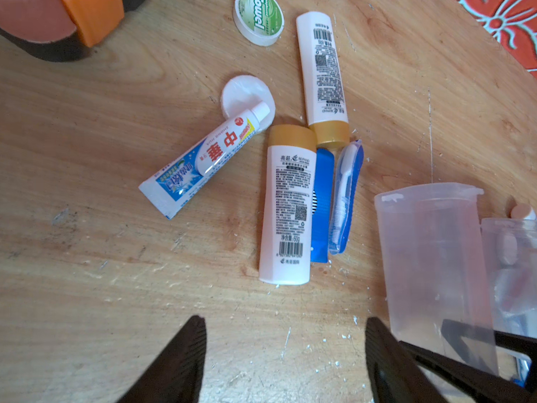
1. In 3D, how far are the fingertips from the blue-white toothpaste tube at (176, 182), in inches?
4.7 inches
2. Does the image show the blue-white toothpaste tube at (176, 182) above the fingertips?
yes
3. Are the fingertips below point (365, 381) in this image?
no
